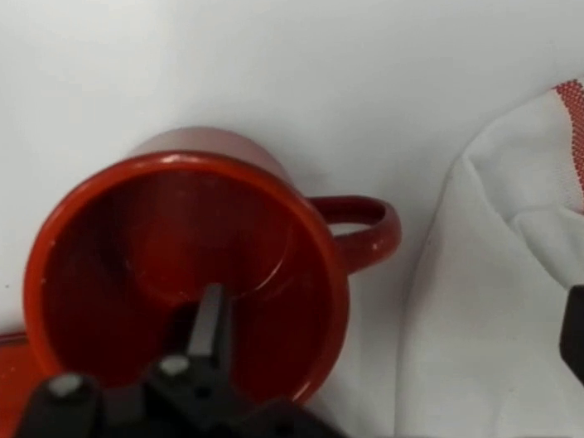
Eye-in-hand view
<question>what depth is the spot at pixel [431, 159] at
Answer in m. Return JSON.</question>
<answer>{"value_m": 0.250}</answer>
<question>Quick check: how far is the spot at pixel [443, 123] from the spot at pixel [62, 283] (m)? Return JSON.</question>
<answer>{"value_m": 0.156}</answer>
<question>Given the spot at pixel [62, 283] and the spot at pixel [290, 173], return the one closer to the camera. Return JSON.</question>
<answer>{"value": "spot at pixel [62, 283]"}</answer>
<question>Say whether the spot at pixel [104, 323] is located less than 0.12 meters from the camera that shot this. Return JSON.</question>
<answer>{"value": false}</answer>
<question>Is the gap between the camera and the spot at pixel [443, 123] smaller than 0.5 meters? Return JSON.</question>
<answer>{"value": true}</answer>
